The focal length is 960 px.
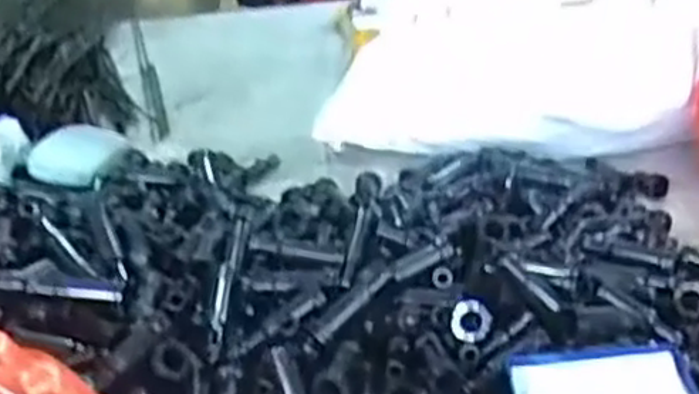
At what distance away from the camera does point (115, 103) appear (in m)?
1.143

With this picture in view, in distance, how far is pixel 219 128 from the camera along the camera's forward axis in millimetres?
1098

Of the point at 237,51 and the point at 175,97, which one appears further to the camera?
the point at 237,51

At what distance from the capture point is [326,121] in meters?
0.980

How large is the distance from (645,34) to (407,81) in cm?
23.6

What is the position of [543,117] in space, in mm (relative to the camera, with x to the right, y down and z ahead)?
(186, -76, 910)

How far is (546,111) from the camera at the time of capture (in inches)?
36.11

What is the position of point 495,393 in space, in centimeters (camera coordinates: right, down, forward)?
(9.1, 12.3, 59.0)

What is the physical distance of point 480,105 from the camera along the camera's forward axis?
0.944 meters

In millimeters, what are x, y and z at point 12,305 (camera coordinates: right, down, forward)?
(-225, 73, 664)

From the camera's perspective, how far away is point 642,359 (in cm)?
57.5

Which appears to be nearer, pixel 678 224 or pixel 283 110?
pixel 678 224

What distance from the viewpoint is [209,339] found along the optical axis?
0.626m

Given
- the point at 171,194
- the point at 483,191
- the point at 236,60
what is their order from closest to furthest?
the point at 483,191
the point at 171,194
the point at 236,60

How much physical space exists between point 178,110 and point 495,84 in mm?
401

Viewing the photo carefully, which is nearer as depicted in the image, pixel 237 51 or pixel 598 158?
pixel 598 158

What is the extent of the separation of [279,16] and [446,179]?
25.21 inches

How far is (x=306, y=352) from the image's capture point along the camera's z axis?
2.030ft

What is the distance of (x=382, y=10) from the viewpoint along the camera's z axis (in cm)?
98.7

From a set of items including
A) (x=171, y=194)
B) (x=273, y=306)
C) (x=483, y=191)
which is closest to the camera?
(x=273, y=306)

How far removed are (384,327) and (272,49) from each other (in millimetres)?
755

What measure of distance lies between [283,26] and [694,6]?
0.661 m

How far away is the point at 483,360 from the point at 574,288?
0.080 metres
